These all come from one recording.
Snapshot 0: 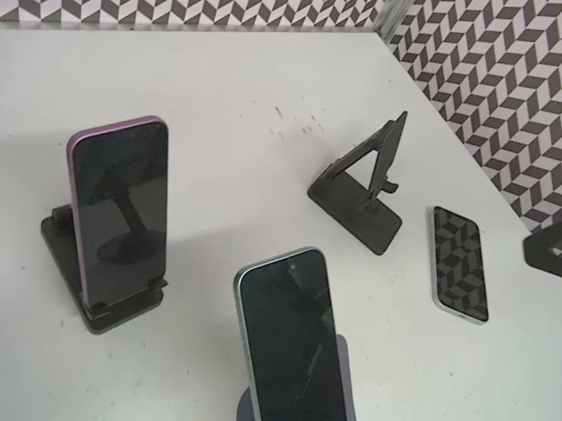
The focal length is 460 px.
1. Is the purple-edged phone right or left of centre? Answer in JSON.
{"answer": "left"}
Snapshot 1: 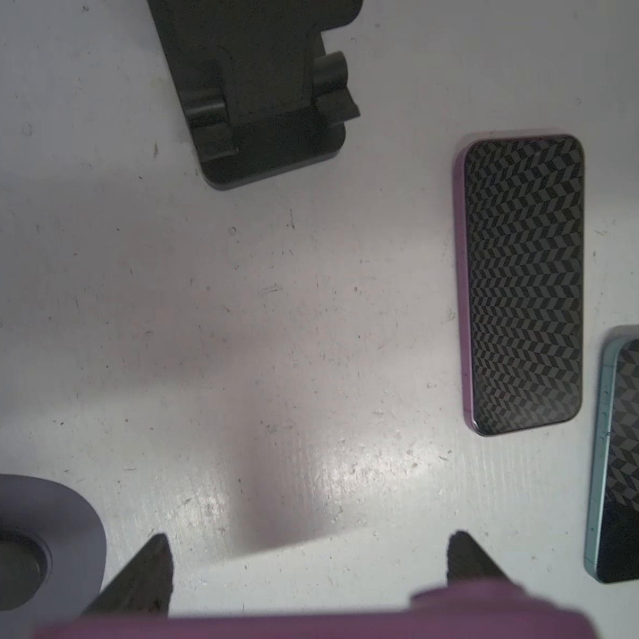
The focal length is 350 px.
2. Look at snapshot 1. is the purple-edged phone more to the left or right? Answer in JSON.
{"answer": "right"}
